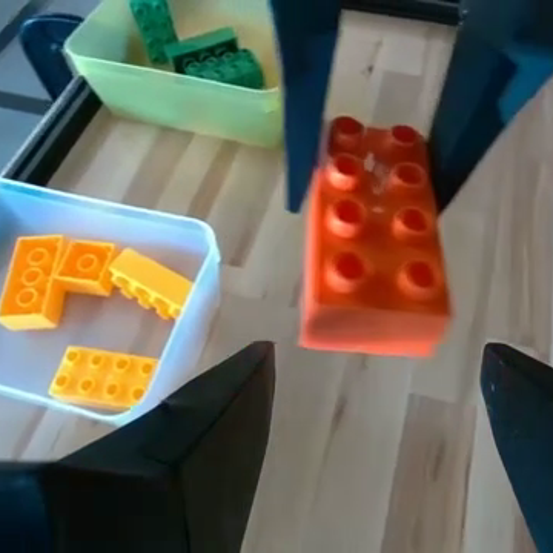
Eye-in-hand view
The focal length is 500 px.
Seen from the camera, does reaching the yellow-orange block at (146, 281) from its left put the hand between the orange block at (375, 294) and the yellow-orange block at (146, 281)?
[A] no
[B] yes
[A] no
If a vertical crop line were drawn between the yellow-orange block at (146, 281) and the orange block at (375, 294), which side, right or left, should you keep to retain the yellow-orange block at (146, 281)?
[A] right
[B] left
[B] left
